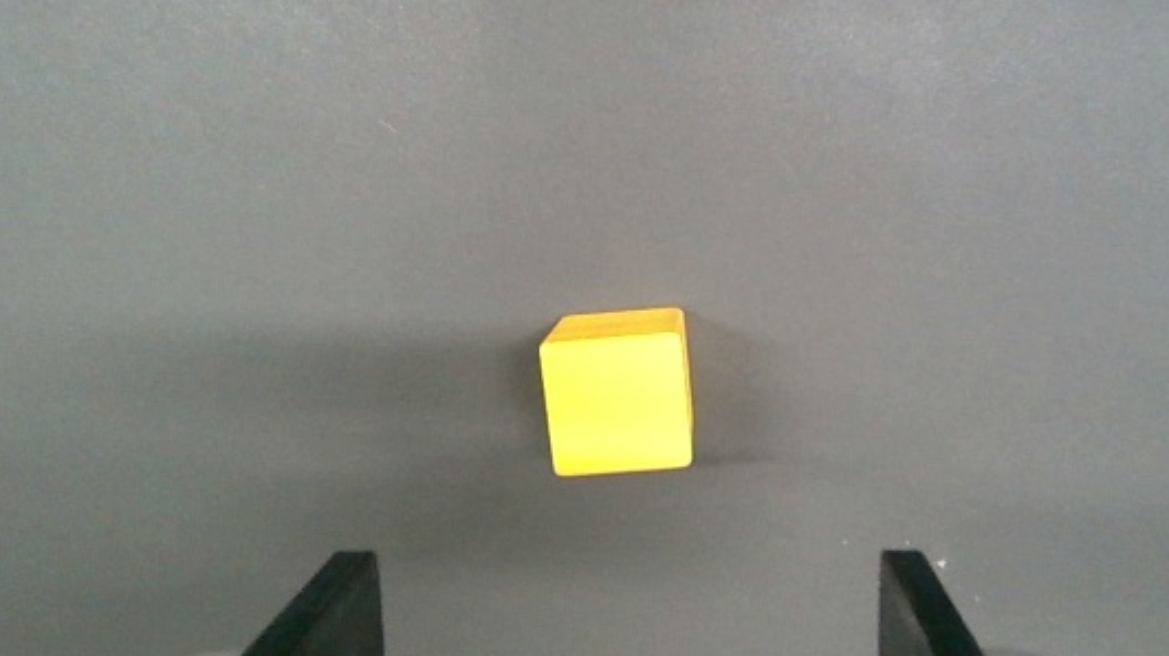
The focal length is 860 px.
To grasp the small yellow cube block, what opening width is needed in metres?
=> 0.053 meters
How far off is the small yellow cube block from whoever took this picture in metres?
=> 0.299 meters
